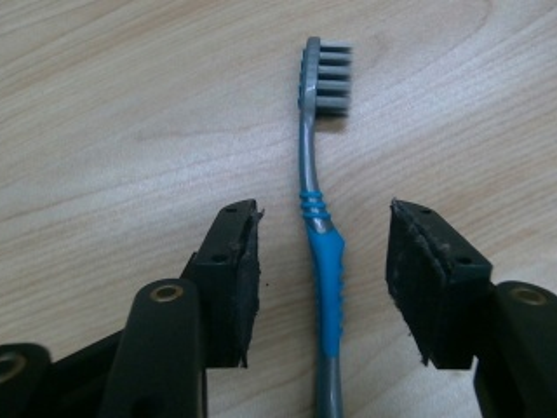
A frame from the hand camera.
Estimate the distance between the camera and the toothbrush seen at (319, 253). Answer: 0.117 m.
is point (16, 60) nearer to camera compared to point (305, 168)
(yes/no) Answer: No.
Tell me the distance from the viewpoint to the table seen at (77, 114). Answer: 0.142 m.
How far away from the viewer does point (324, 155) sit? Answer: 0.133 m.
what depth is point (385, 72) at Answer: 0.136 m.
depth from camera for point (251, 368) Answer: 0.123 m.
Let me know the depth of point (350, 333). Answer: 0.122 m.
